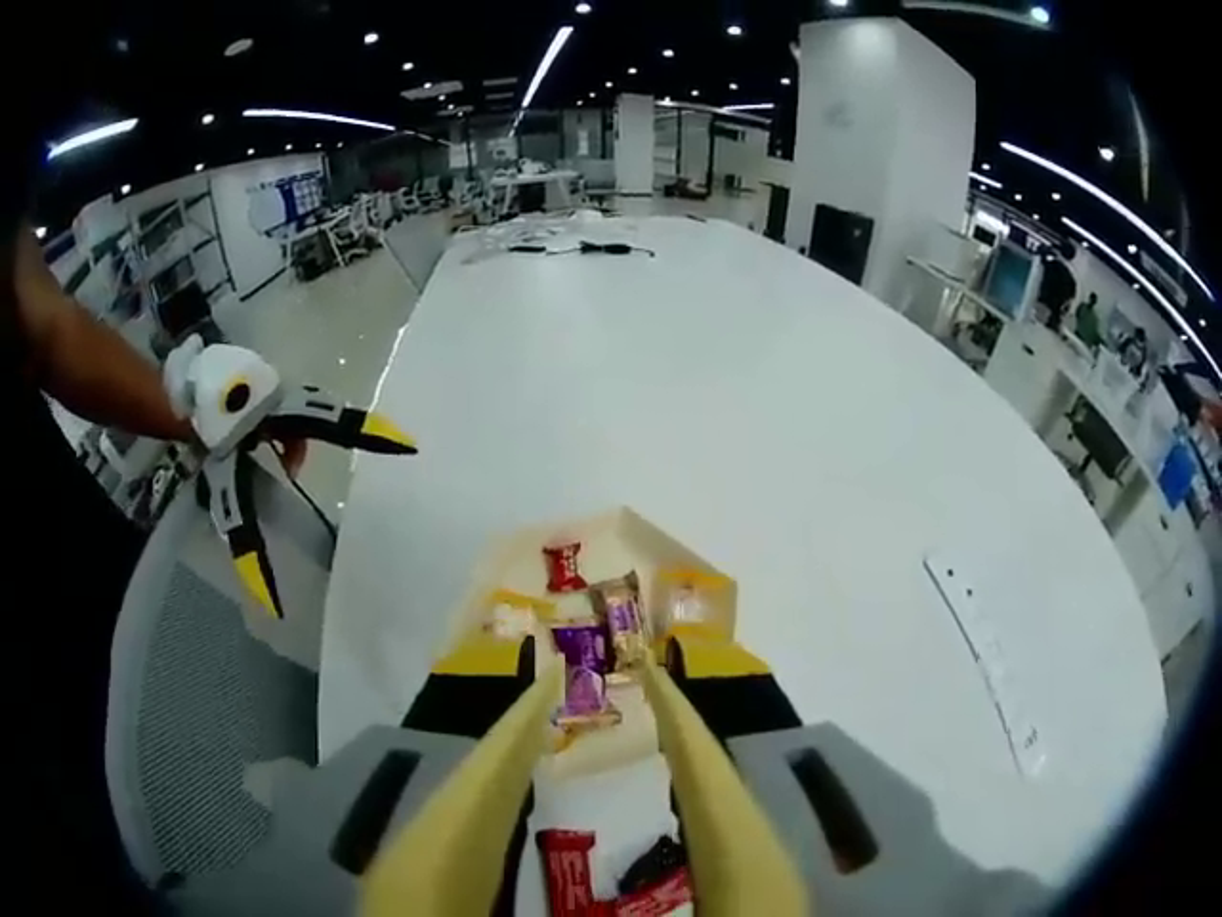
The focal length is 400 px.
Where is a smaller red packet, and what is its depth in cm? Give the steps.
Position in the image: (562, 554)
Opposite edges: (562, 542), (567, 590)
Apparent size = sqrt((567 - 562)^2 + (590 - 542)^2) = 48 px
Actual size: about 3.8 cm
Depth = focal length * actual size / apparent size = 400 * 3.8 / 48 = 31.7 cm
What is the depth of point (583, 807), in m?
0.19
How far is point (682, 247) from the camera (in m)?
1.07
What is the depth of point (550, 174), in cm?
437.1
